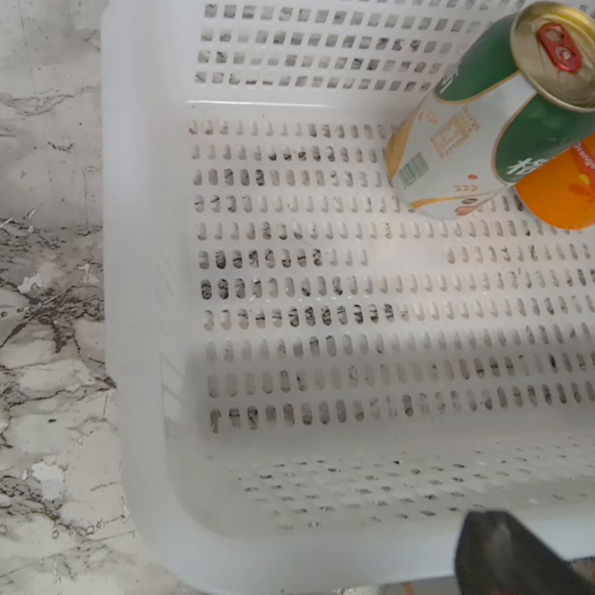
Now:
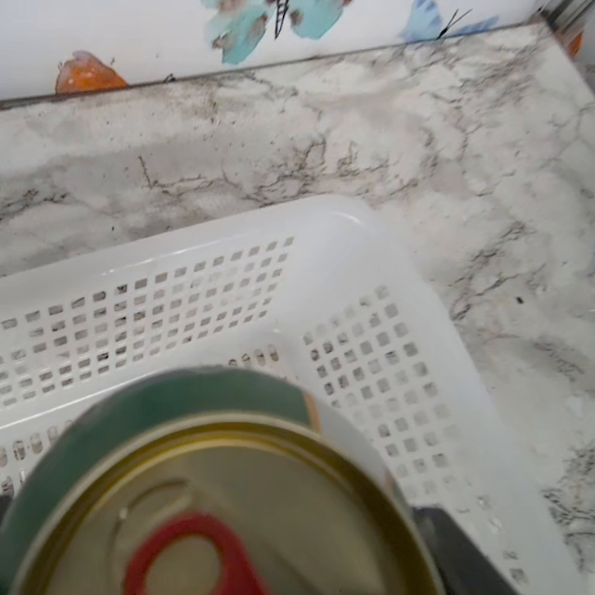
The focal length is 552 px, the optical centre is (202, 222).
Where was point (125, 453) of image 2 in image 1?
moved
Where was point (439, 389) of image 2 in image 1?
out of view
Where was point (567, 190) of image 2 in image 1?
out of view
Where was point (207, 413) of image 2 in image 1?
moved
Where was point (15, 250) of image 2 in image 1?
out of view
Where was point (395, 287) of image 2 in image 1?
out of view
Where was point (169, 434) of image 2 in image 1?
moved
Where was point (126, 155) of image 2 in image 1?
out of view
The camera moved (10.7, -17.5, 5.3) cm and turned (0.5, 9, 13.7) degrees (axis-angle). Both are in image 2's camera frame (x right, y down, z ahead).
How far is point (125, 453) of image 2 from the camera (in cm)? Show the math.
In image 1: it moved, so can't triangulate
Depth by eye ≈ 6.9 cm
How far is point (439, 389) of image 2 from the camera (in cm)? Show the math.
In image 1: out of view, so can't triangulate
Depth by eye ≈ 25.8 cm
